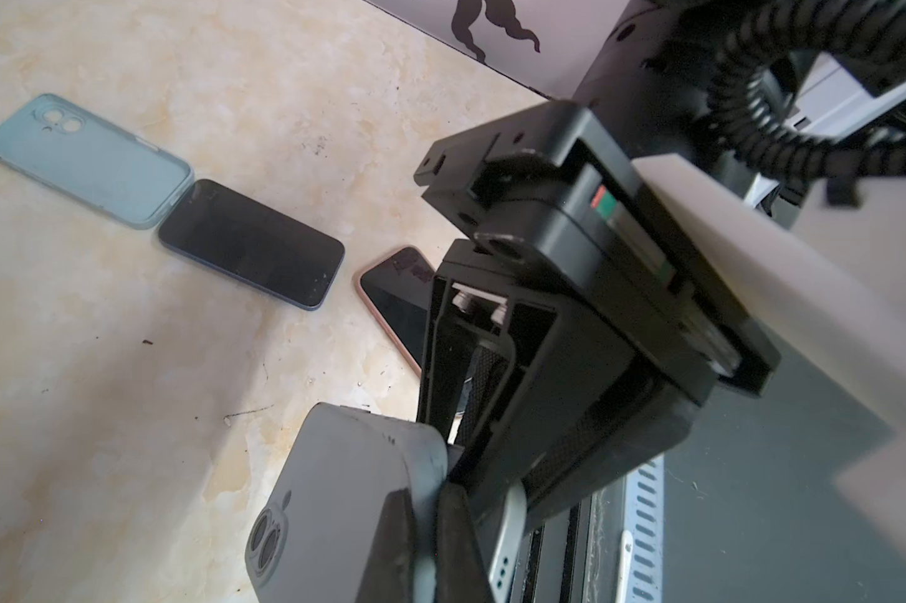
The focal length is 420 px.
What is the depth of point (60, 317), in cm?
30.9
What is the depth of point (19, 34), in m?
0.408
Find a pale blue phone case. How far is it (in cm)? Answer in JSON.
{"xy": [64, 146], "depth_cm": 36.7}
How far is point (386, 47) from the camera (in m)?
0.553
